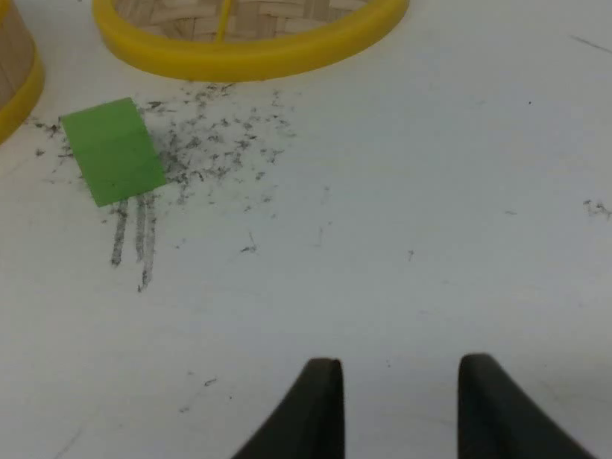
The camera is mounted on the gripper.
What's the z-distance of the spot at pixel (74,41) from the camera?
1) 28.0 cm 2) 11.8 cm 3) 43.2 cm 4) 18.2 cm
3
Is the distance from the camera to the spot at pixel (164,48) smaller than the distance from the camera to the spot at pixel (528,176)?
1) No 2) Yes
1
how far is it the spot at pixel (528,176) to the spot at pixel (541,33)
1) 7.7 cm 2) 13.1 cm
2
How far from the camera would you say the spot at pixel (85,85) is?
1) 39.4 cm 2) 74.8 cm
1
